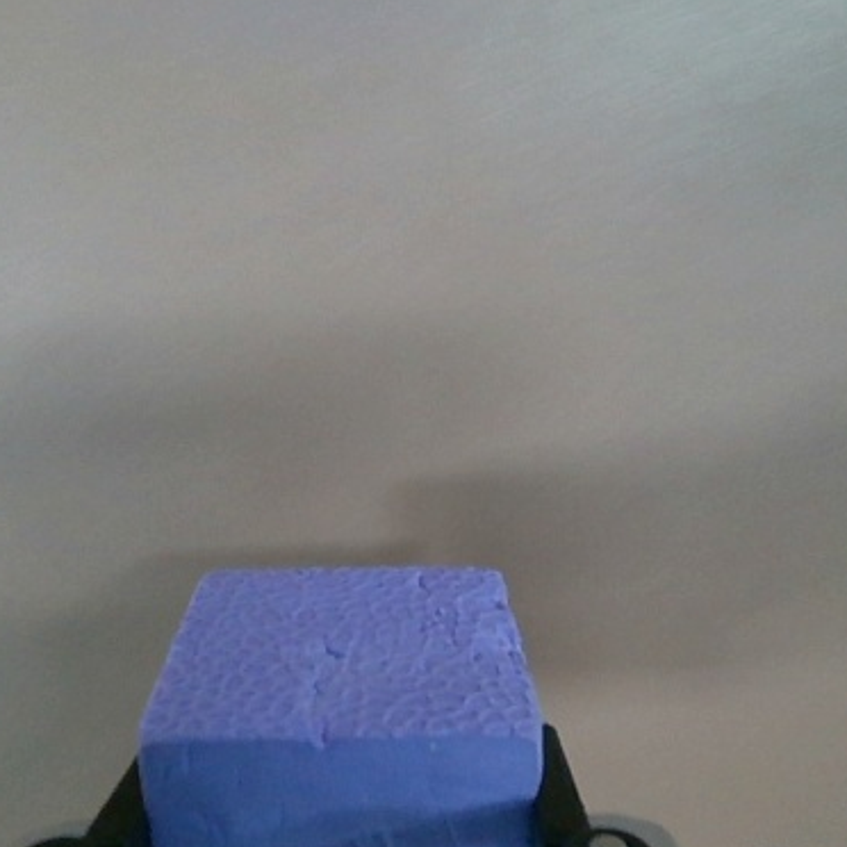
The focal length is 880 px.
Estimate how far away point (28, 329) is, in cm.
22.5
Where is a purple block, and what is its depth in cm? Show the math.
Location: (340, 734)
Endpoints: (142, 775), (538, 775)
Size in pixels = 538 - 142 = 396 px
Actual size ≈ 5.7 cm
Distance from the camera = focal length · actual size / size in pixels = 880 · 5.7 / 396 = 12.7 cm
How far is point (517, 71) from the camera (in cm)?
20.6
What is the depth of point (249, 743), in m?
0.124
